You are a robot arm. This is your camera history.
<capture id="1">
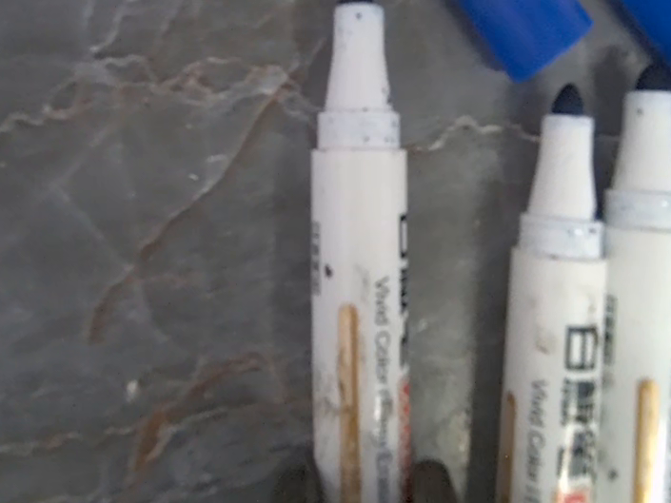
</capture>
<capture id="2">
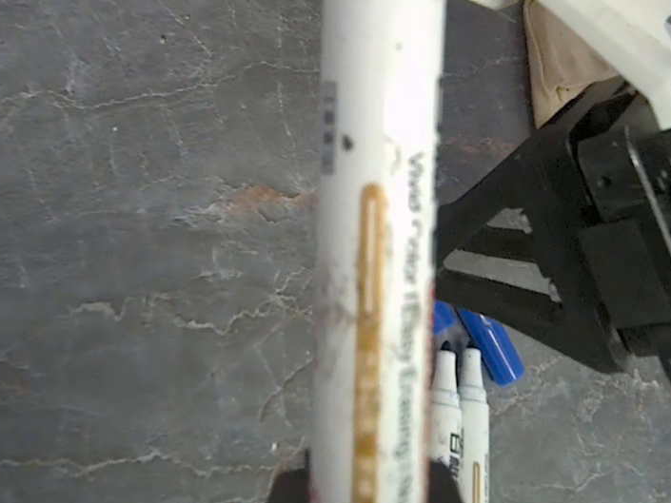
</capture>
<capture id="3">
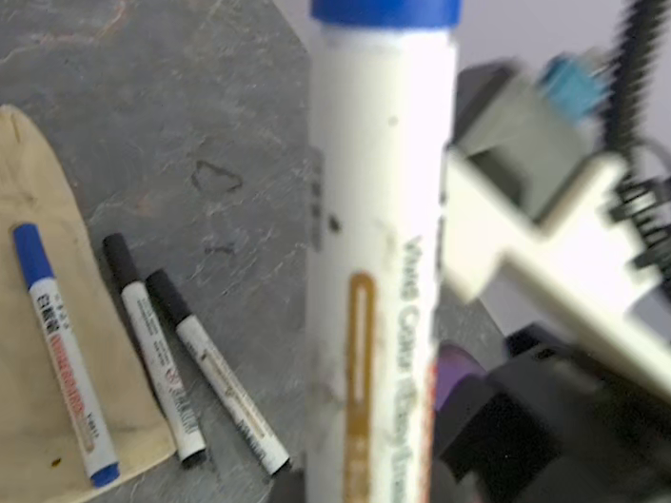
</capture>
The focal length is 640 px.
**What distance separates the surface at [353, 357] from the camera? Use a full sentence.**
Looking through the camera, the surface at [353, 357] is about 58 millimetres away.

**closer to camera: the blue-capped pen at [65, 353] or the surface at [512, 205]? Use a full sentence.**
Looking at the blue-capped pen at [65, 353] and the surface at [512, 205], what sits nearer the lens is the surface at [512, 205].

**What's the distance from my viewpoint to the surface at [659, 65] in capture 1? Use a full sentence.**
Judging by eye, the surface at [659, 65] in capture 1 is 93 millimetres from the camera.

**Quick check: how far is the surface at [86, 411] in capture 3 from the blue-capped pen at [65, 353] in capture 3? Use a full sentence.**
The blue-capped pen at [65, 353] in capture 3 lies at a distance from the surface at [86, 411] in capture 3 of about 30 millimetres.

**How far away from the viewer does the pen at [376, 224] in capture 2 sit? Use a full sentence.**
The pen at [376, 224] in capture 2 is at a depth of 67 millimetres.

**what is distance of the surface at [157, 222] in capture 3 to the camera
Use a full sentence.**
The camera is separated from the surface at [157, 222] in capture 3 by 444 millimetres.

